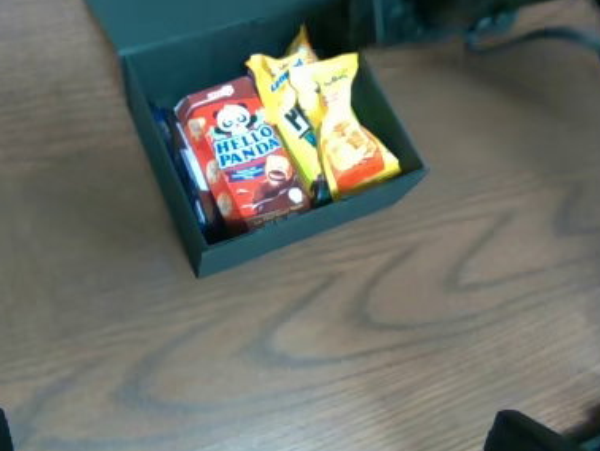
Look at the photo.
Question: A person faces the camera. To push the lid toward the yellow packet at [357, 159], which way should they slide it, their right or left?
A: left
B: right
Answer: A

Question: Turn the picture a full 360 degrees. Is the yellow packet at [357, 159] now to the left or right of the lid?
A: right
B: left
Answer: A

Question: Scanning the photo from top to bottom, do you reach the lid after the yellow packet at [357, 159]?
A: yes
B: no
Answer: B

